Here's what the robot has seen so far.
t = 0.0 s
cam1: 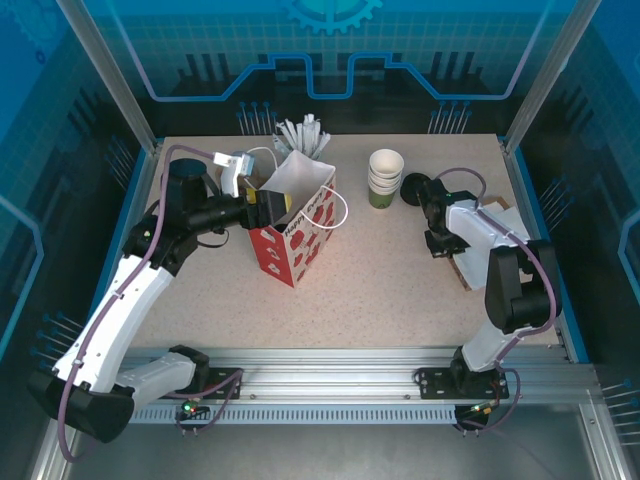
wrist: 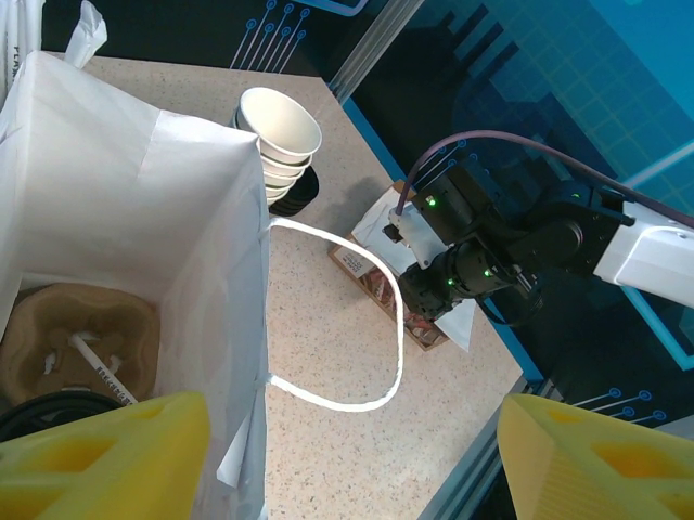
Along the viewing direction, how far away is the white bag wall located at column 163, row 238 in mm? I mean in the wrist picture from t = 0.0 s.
Somewhere near 305 mm.

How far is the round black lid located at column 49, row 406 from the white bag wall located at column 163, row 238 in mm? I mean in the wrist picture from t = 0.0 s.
My estimate is 125 mm.

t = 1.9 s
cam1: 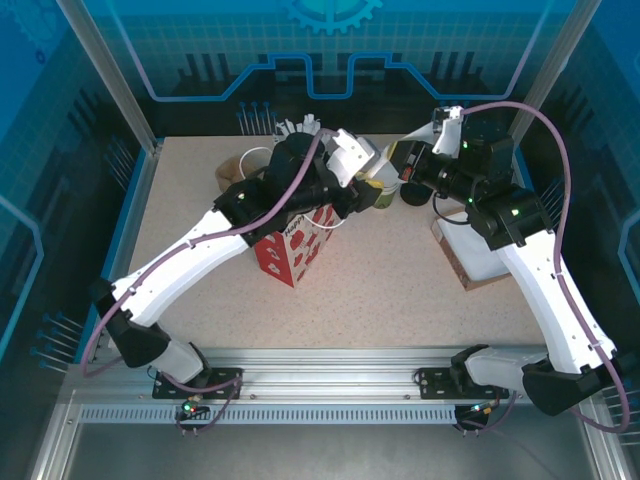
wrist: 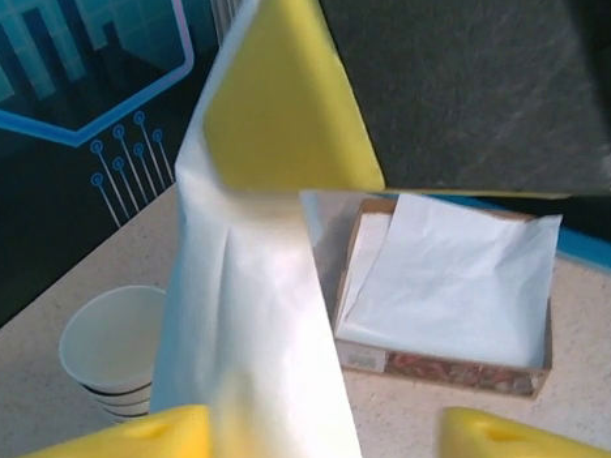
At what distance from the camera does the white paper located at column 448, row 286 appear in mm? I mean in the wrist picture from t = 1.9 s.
It's about 560 mm away.

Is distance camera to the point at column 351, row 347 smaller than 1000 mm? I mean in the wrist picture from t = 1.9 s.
yes

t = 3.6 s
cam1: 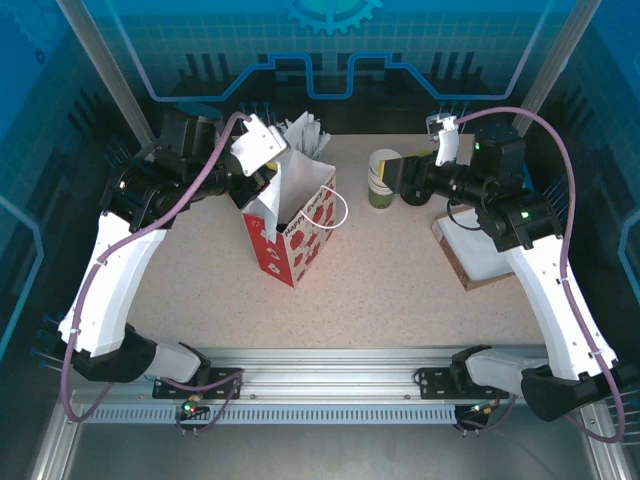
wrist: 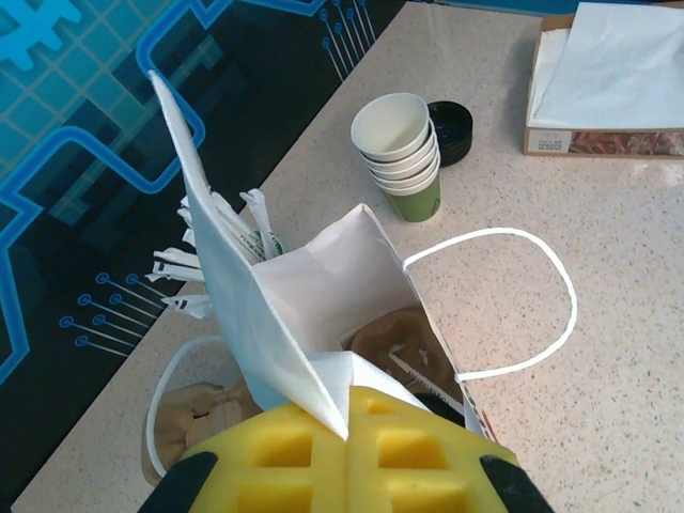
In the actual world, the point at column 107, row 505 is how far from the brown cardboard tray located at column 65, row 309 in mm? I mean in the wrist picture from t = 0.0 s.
About 353 mm, straight-line.

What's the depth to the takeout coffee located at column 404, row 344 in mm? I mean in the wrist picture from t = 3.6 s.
Roughly 516 mm from the viewpoint.

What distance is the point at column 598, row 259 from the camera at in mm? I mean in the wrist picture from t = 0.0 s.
The depth is 345 mm.

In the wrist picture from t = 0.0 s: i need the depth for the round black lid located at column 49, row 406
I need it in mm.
I'd estimate 233 mm.

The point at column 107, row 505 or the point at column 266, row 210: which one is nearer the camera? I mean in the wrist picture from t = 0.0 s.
The point at column 107, row 505 is closer.

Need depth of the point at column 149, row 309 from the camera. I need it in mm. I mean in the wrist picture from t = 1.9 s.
I'd say 398 mm.

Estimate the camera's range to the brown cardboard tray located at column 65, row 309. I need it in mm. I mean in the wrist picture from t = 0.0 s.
It's about 348 mm away.

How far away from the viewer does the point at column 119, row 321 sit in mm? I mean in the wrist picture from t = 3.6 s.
Estimated at 629 mm.

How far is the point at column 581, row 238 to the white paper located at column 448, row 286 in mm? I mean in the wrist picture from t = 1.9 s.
About 227 mm.

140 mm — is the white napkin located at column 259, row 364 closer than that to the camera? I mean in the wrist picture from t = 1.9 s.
yes

